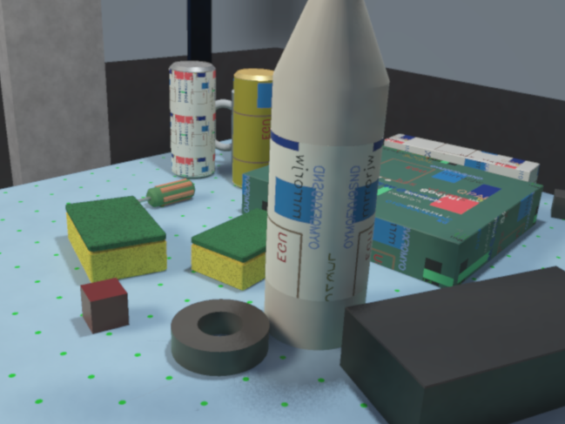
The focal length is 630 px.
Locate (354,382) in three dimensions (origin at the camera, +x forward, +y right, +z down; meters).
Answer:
(0.414, 0.047, 0.112)

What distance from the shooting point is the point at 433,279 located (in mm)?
544

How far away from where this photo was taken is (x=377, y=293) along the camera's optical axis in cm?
52.8

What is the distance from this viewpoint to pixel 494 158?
0.783 m

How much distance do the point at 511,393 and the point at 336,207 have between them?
15.4 centimetres

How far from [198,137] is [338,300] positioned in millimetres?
374

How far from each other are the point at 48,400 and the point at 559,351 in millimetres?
311

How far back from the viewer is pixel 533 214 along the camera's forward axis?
0.668 metres

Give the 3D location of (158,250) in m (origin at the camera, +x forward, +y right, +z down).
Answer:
(0.538, -0.104, 0.032)

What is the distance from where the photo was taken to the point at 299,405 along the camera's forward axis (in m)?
0.393

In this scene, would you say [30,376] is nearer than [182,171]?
Yes

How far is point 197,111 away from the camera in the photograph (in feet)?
2.422

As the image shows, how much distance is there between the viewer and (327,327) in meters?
0.442

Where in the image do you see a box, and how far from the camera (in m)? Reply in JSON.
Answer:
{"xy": [486, 353], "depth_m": 0.370}

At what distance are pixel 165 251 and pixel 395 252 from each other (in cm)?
20.1

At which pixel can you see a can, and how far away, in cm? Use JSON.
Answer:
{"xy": [252, 121], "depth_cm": 70.9}

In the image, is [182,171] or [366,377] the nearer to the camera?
[366,377]

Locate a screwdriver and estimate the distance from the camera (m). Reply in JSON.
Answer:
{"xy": [170, 192], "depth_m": 0.682}

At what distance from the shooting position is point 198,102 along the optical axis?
73.4cm
